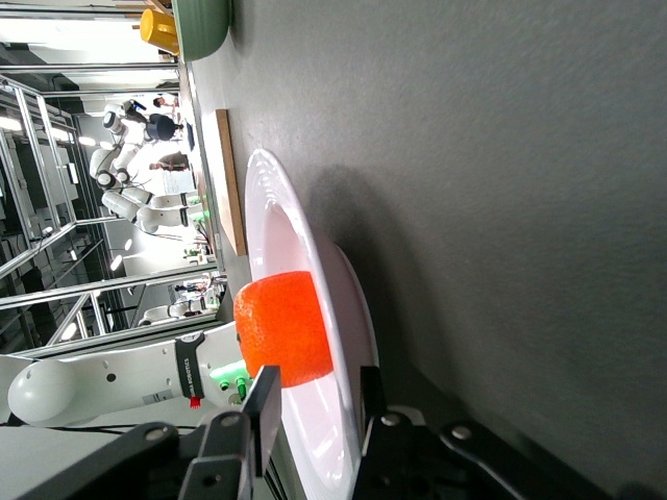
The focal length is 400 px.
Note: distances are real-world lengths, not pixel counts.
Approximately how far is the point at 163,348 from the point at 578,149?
794 mm

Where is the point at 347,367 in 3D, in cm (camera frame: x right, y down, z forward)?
(0.4, 4.0, 13.8)

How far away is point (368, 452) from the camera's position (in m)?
0.097

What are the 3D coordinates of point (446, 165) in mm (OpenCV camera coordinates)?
(31, -25, 115)

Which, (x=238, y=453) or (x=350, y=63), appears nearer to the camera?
(x=238, y=453)

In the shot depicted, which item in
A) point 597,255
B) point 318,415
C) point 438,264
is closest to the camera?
point 597,255

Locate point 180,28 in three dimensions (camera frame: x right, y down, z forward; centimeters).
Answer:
(-15.4, -22.0, 39.5)

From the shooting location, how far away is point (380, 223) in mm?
163

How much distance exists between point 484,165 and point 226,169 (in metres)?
0.592

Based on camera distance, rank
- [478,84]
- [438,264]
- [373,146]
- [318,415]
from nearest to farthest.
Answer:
[478,84] → [438,264] → [373,146] → [318,415]

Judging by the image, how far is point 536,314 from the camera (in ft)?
0.303

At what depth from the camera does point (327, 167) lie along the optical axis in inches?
8.49

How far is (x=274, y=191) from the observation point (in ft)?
0.714

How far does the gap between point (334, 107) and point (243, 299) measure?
11.0cm

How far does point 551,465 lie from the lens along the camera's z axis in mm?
96

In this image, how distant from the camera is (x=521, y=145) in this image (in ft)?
0.288

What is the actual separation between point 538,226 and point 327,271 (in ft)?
0.278

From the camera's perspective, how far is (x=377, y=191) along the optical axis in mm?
161

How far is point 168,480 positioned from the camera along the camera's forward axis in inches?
4.12

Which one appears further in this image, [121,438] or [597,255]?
[121,438]

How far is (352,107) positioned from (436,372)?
0.111m

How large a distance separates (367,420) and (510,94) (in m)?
0.097
